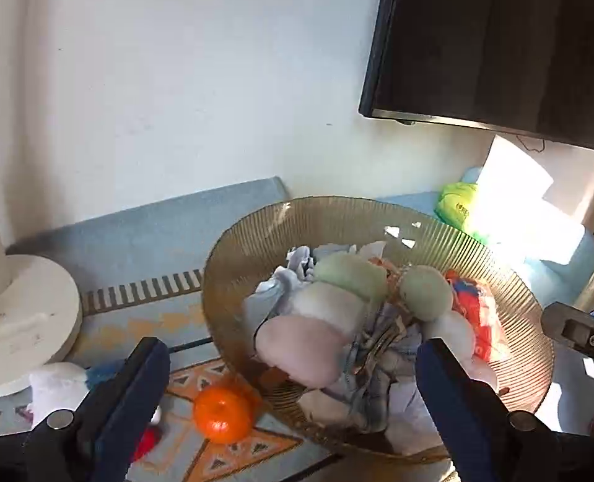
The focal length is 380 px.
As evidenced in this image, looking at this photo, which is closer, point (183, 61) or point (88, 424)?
point (88, 424)

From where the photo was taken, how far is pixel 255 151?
0.420 m

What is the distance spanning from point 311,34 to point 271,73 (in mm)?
65

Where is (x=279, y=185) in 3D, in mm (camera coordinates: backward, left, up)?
(-452, 21, 67)

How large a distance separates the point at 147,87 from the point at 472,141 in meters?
0.567

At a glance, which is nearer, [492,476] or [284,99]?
[492,476]

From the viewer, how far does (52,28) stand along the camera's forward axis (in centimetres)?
23.6

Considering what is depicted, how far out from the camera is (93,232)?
0.351m

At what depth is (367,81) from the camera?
1.084 feet

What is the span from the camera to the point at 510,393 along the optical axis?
0.747 ft

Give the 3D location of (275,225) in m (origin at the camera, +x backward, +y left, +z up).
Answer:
(-0.334, 0.019, 0.014)

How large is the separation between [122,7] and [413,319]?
34.4 centimetres

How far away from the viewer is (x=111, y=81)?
29.4cm

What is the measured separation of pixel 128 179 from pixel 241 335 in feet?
0.709

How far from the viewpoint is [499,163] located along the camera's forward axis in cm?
49.8

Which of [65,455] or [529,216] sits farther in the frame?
[529,216]

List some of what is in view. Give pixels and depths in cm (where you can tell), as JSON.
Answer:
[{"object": "ribbed amber glass bowl", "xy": [244, 249]}, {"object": "mandarin", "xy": [221, 412], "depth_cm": 20.8}, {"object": "small plush toy", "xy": [64, 386], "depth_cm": 18.6}]

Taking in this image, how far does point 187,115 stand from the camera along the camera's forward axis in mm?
354
